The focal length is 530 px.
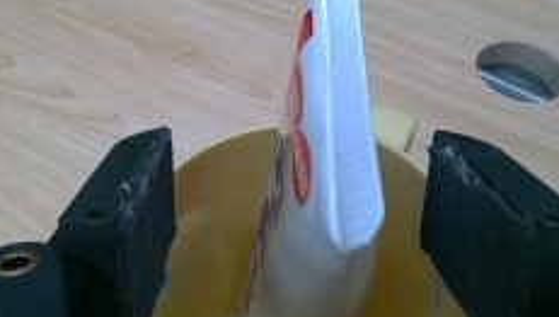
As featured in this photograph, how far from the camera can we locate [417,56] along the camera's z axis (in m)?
0.311

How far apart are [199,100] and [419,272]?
0.579ft

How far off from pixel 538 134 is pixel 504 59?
5.8 centimetres

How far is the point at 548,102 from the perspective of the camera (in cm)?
29.1

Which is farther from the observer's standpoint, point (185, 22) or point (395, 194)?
point (185, 22)

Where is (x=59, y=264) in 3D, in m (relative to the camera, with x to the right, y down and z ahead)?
(-0.028, 0.013, 0.065)

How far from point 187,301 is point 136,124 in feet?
0.440

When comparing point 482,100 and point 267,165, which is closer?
point 267,165

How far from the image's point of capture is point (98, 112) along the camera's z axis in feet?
0.928

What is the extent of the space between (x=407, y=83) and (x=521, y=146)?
6.8cm

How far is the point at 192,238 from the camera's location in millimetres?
160

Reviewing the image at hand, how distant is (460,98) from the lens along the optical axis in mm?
292

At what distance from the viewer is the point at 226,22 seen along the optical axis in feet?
1.079

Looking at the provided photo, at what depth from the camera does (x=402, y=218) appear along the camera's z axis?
0.491ft

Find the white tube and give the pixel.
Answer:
(320, 214)

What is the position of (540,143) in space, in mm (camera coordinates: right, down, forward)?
(133, -8, 274)

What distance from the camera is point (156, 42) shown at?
0.317 meters

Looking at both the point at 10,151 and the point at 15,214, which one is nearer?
the point at 15,214
